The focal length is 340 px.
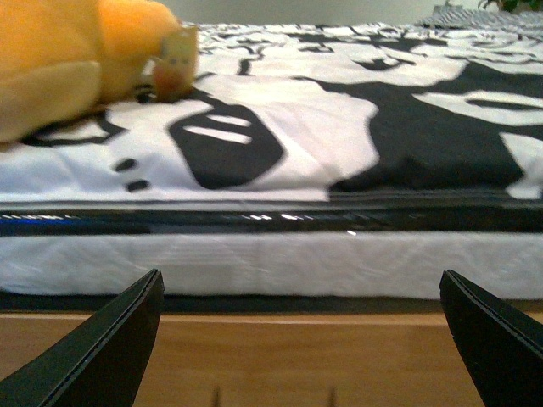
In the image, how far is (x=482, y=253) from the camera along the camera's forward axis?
0.21m

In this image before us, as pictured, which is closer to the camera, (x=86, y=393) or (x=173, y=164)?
(x=86, y=393)

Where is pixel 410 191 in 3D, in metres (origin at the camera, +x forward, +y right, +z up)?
(0.215, 0.089, 0.010)

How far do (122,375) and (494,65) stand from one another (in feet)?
1.79

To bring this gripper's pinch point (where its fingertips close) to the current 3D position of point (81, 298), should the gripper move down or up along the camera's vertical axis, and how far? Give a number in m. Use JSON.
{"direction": "down", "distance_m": 0.041}

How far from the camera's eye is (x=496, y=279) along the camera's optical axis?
220mm

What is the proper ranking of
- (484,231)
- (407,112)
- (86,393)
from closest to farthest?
(86,393)
(484,231)
(407,112)

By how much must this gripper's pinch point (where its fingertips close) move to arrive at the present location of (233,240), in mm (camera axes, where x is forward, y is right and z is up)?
(109, -31, 2)

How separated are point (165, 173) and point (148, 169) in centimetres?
1.1

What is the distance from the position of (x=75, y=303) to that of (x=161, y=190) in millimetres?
104

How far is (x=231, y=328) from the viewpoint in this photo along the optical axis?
0.720 ft

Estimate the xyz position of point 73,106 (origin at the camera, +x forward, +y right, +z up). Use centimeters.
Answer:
(23.9, -14.1, 7.2)

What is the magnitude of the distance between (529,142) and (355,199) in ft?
0.42

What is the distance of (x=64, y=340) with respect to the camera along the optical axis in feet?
0.23

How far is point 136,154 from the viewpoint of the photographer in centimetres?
21.6

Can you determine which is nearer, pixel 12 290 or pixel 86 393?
pixel 86 393

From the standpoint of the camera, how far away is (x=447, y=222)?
20.7 centimetres

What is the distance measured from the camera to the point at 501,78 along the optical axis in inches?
15.34

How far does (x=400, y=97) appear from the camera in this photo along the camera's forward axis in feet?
1.03

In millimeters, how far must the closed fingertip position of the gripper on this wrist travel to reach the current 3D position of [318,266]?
122

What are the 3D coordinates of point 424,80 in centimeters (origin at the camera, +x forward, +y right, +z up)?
(37.7, 17.3, 14.2)

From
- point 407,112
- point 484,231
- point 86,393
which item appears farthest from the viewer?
point 407,112

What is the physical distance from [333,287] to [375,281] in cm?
2.8

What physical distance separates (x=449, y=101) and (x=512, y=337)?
11.30 inches

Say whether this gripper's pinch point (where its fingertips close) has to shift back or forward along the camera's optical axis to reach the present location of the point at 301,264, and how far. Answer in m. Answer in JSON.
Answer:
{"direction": "forward", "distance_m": 0.118}

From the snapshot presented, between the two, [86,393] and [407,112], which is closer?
[86,393]

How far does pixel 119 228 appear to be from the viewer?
0.21 m
